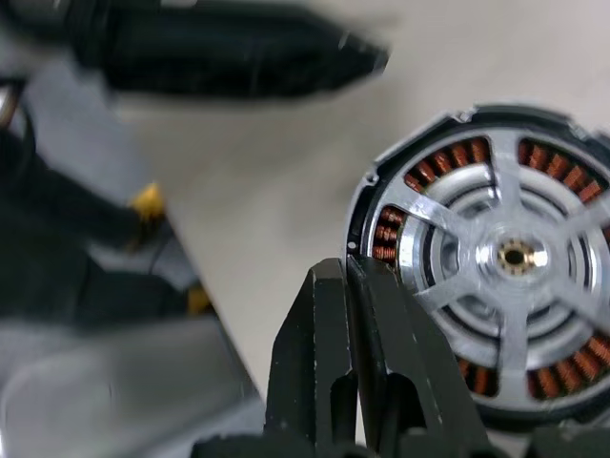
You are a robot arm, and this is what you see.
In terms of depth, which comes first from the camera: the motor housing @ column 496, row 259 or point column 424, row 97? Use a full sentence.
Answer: Of the motor housing @ column 496, row 259 and point column 424, row 97, the shallower in depth is the motor housing @ column 496, row 259.
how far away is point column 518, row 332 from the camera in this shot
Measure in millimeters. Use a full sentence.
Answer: The z-distance from the camera to point column 518, row 332 is 85 millimeters.
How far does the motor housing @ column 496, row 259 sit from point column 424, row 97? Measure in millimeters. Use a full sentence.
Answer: The distance of point column 424, row 97 from the motor housing @ column 496, row 259 is about 88 millimeters.
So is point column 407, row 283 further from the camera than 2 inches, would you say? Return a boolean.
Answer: True
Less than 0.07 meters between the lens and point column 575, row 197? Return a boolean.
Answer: False
